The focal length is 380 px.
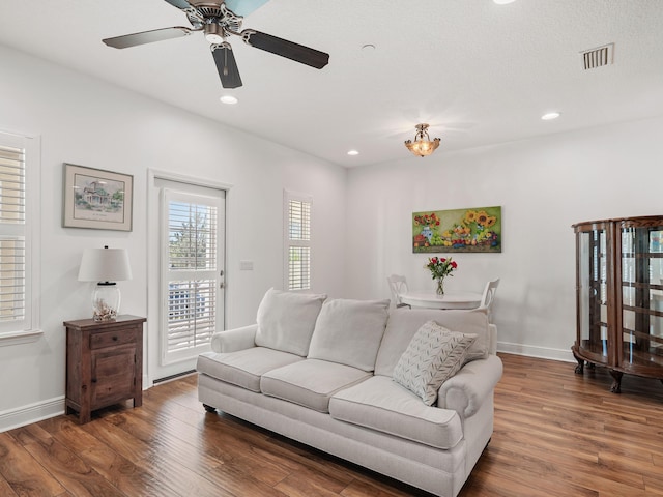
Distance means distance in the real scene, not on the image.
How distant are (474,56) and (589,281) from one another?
8.61ft

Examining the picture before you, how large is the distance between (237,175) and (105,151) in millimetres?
1519

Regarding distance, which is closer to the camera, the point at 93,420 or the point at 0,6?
the point at 0,6

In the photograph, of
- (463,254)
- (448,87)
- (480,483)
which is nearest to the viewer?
(480,483)

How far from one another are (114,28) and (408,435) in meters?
3.16

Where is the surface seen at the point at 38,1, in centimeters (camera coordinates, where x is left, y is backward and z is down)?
(178, -230, -151)

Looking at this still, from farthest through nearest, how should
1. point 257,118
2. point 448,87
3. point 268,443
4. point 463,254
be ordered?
point 463,254, point 257,118, point 448,87, point 268,443

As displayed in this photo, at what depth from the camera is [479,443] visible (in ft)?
7.27

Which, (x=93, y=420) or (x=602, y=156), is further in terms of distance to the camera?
(x=602, y=156)

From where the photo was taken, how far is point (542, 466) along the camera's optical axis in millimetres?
2268

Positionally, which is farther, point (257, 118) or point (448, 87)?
point (257, 118)

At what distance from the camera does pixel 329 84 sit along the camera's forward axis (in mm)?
3359

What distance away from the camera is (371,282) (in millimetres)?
6262

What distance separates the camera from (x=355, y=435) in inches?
84.6

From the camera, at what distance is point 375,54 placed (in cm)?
285

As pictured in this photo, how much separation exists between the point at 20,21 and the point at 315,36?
196 centimetres

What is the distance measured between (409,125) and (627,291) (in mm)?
2767

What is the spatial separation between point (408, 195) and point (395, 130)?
144 cm

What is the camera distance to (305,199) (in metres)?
5.64

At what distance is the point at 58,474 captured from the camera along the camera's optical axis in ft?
7.24

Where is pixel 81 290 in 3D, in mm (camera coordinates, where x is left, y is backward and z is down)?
(2127, -3201, 357)

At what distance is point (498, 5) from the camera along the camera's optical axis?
2.28 meters

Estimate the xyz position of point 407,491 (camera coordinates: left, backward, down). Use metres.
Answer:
(-0.41, -2.04, 1.32)
